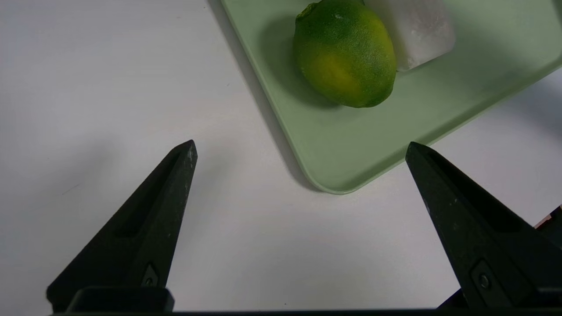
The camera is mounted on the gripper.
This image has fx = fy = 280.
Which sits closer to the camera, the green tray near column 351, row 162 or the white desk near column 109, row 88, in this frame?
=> That would be the white desk.
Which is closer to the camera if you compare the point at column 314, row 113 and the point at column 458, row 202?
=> The nearer one is the point at column 458, row 202.
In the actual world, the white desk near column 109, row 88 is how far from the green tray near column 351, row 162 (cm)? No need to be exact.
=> It's about 19 cm.
